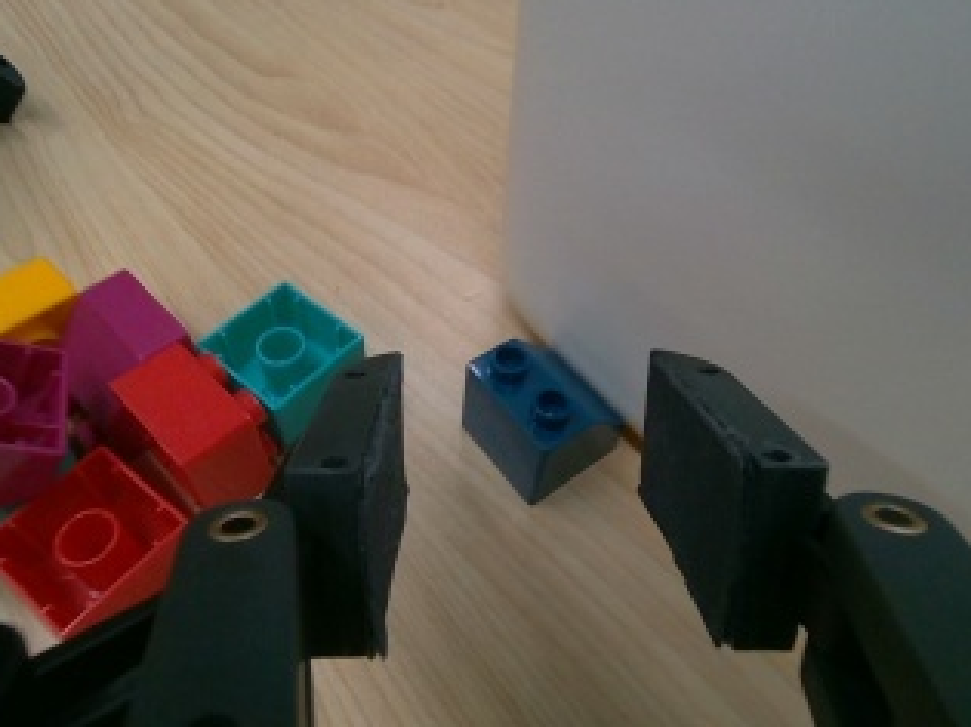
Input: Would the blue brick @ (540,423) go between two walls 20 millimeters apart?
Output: No.
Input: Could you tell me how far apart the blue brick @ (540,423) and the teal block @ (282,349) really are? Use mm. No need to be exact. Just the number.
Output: 74
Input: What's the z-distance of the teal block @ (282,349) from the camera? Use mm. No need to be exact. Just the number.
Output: 184
